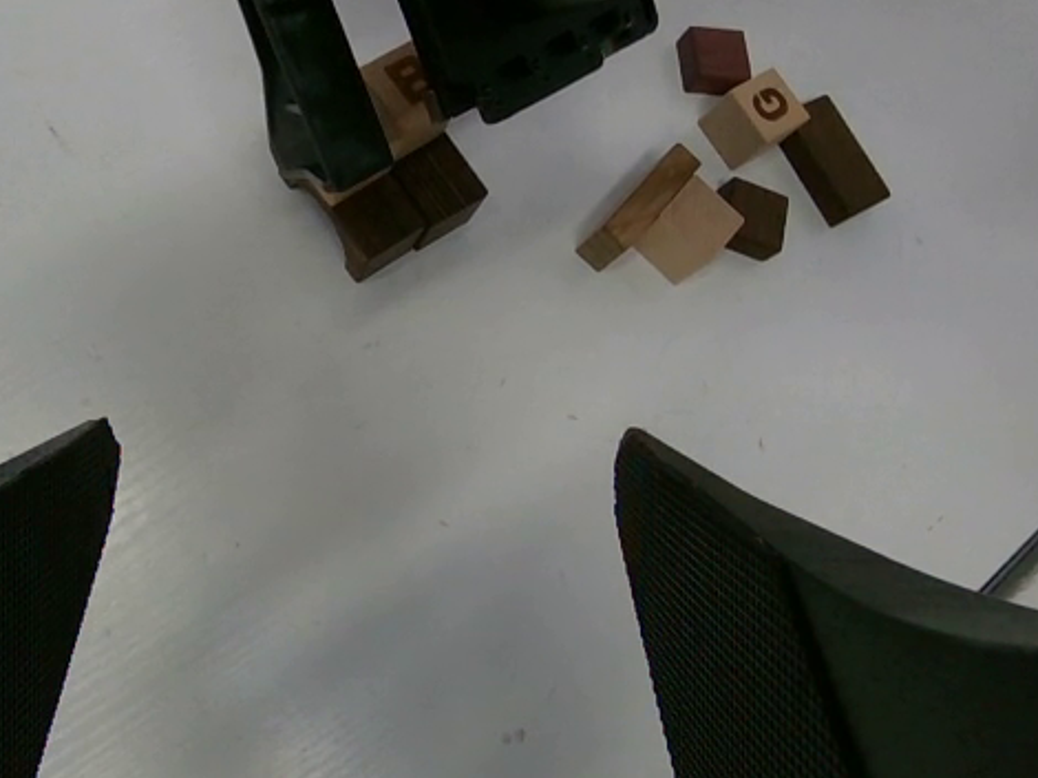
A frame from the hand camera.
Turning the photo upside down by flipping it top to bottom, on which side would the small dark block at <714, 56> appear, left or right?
Right.
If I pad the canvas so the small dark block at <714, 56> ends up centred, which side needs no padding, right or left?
Left.
